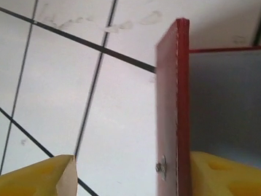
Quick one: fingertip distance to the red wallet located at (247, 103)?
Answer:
The separation between the fingertips and the red wallet located at (247, 103) measures 7.5 centimetres.
